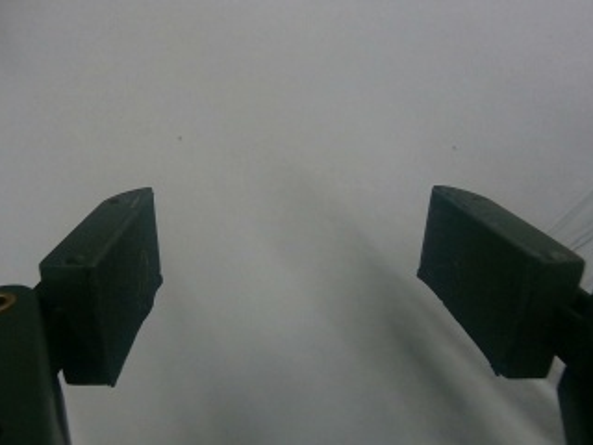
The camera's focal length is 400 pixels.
Depth estimate for point (582, 190), please. Measure in inches. A rough figure will do.
5 in
Estimate the distance between the camera and point (206, 212). Measure in inches. A rough figure will do.
6 in
Any idea how far point (299, 167) is from point (388, 366) (inches)? A rough figure will do.
3 in
Roughly how far is point (582, 190) from point (112, 416) in the actual scene (inches)? A rough figure will do.
7 in
